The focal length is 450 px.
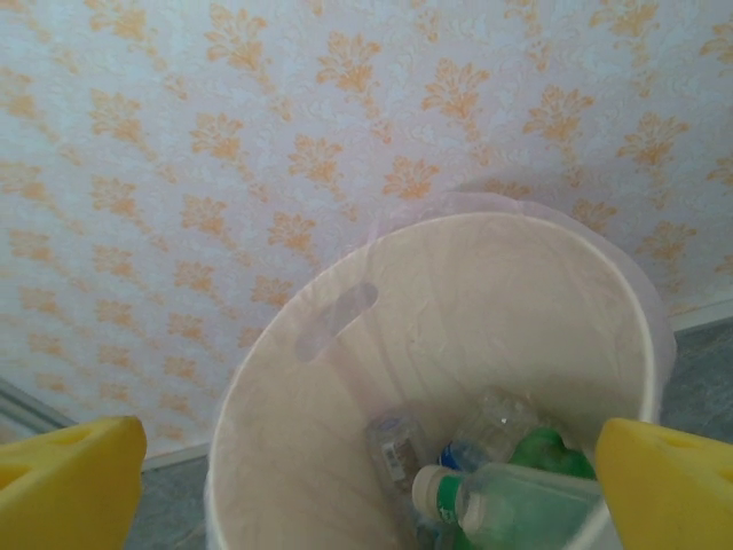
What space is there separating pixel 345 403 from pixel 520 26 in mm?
344

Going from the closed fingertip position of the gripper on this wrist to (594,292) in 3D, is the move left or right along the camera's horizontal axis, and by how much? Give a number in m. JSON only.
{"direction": "right", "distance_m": 0.133}

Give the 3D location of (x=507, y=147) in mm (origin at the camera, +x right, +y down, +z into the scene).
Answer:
(127, -115, 414)

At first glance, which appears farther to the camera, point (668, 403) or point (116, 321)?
point (116, 321)

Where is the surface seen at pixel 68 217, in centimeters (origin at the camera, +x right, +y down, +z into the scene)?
(-33.4, -6.0, 48.8)

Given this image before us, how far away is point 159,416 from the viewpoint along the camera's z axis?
28.97 inches

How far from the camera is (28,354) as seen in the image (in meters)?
0.647

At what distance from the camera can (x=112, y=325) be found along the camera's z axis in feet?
1.968

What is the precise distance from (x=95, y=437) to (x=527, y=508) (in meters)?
0.288

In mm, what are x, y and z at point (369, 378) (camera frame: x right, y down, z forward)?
(-2, 99, 412)

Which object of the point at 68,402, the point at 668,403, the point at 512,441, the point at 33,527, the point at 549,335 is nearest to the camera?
the point at 33,527

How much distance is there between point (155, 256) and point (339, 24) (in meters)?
0.331

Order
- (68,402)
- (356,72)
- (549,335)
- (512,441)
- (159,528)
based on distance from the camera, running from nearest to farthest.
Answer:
1. (549,335)
2. (356,72)
3. (512,441)
4. (159,528)
5. (68,402)

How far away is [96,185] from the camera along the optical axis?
0.460 meters

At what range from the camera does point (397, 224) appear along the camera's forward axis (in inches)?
13.85

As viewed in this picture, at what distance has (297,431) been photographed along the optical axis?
0.355 metres

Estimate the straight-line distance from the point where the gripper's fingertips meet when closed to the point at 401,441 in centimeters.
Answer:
31.6

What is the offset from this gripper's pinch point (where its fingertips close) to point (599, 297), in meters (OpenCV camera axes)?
(0.134, -0.020, 0.169)

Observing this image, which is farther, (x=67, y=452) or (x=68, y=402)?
(x=68, y=402)

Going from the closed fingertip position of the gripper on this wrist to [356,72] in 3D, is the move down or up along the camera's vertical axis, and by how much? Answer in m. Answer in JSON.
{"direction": "up", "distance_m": 0.204}

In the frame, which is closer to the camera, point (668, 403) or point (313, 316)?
point (313, 316)

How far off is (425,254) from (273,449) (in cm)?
18.7

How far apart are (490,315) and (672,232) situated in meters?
0.237

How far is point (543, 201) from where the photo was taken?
1.470 feet

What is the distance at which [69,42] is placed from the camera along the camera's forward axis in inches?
14.67

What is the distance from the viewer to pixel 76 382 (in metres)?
0.686

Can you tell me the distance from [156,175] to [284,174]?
13.2 cm
